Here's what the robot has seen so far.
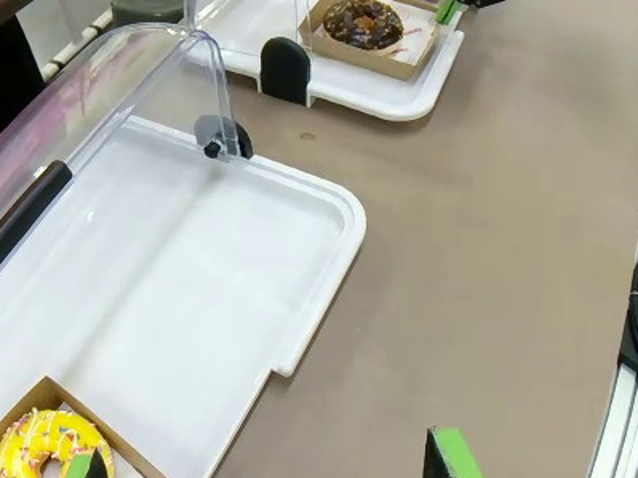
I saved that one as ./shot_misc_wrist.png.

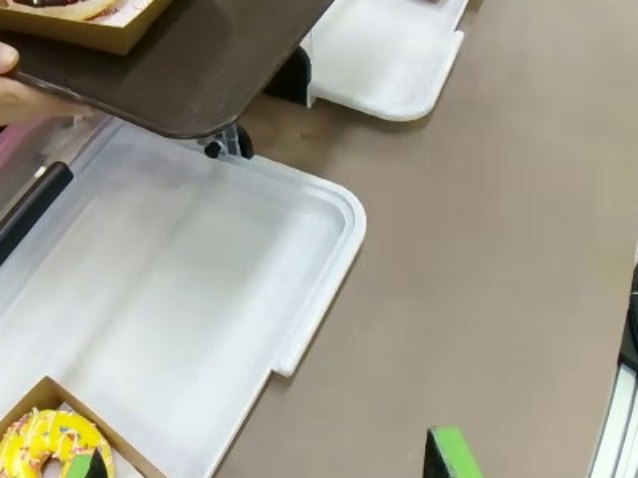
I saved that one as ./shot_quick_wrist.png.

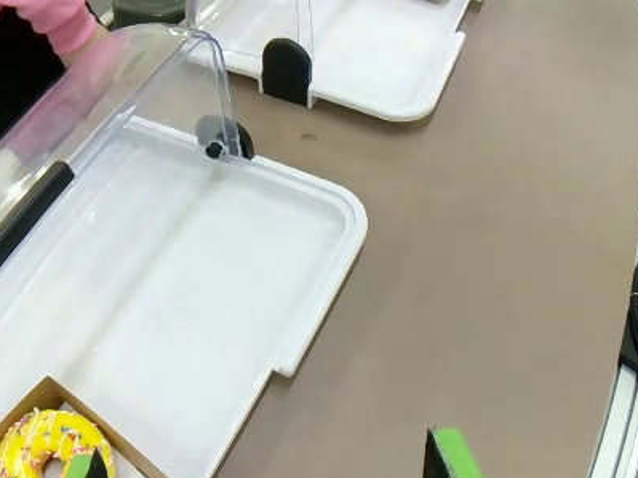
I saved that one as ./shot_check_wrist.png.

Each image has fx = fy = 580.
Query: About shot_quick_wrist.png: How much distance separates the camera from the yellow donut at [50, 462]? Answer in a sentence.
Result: The range from the camera to the yellow donut at [50, 462] is 0.368 metres.
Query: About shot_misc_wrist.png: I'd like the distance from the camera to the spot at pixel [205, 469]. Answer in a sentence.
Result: The spot at pixel [205, 469] has a depth from the camera of 0.383 metres.
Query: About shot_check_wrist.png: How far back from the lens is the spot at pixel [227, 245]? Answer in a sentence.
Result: The spot at pixel [227, 245] has a depth from the camera of 0.505 metres.
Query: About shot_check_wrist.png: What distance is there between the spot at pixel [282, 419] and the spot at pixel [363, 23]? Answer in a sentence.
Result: Taking depth into account, the spot at pixel [282, 419] and the spot at pixel [363, 23] are 0.496 metres apart.
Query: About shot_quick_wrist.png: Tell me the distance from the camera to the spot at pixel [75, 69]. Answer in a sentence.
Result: In camera coordinates, the spot at pixel [75, 69] has a depth of 0.327 metres.
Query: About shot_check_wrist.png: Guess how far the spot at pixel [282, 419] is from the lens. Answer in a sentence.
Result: The spot at pixel [282, 419] lies at roughly 0.426 metres from the camera.
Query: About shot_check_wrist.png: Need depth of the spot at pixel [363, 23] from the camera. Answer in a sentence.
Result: The spot at pixel [363, 23] is at a depth of 0.694 metres.
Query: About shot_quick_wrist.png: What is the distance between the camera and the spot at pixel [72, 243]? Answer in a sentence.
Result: The spot at pixel [72, 243] has a depth from the camera of 0.501 metres.
